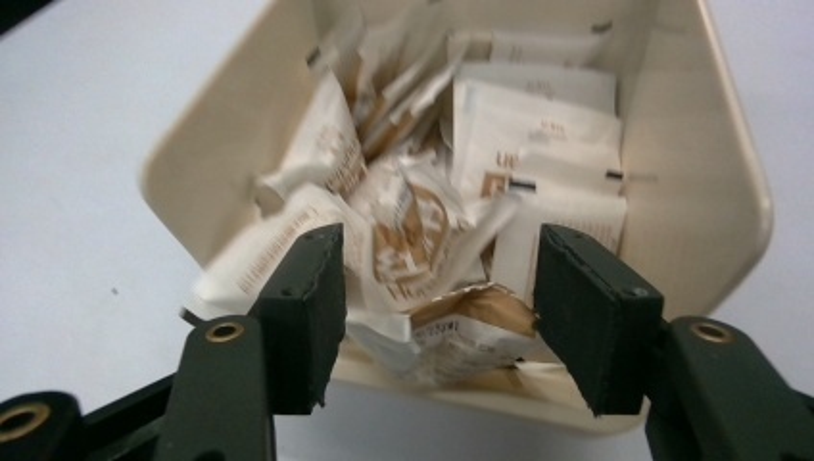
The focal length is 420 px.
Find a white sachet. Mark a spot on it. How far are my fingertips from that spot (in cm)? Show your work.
Where the fingertips would meet: pixel (439, 262), depth ≈ 11.2 cm
White sachet: pixel (323, 162), depth ≈ 15.7 cm
Ahead = object depth − fingertip depth = 15.7 − 11.2 = 4.5 cm
Right of the fingertips ≈ -4.0 cm
Down from the fingertips ≈ -3.4 cm
Distance = √(ahead² + right² + down²) = √(4.5² + (-4.0)² + (-3.4)²) = 6.9 cm
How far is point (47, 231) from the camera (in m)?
0.263
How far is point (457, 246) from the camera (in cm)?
12.5
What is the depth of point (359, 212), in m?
0.153
